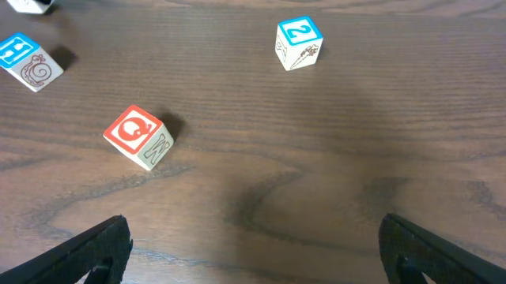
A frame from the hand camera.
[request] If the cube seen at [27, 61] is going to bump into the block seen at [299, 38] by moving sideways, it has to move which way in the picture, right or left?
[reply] Right.
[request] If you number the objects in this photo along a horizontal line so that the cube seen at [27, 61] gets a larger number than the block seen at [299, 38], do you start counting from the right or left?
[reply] Right.
